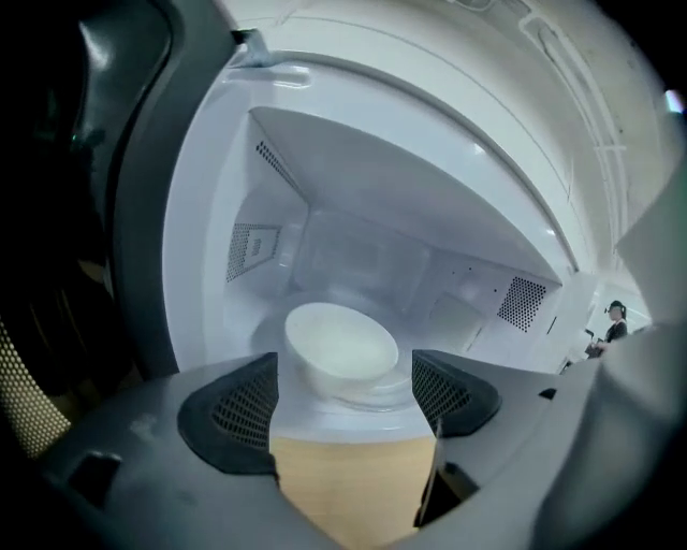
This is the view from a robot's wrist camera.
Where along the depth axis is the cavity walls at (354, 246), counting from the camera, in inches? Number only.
13.8
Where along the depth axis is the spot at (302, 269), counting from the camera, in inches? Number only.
13.8
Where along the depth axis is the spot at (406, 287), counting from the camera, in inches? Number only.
15.2
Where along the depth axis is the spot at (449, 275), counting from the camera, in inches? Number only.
11.6
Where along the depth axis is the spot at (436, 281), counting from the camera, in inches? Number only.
12.9
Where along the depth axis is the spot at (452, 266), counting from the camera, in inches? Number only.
11.5
